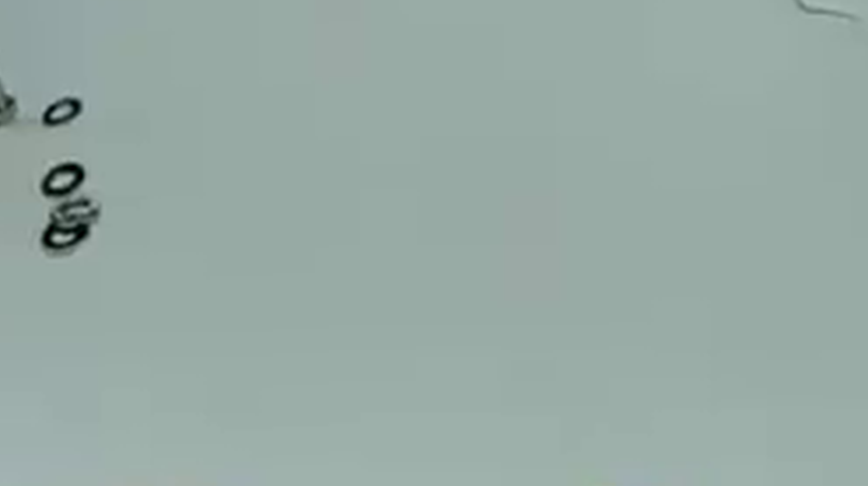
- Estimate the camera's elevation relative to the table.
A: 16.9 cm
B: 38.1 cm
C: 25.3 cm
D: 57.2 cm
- A: 16.9 cm
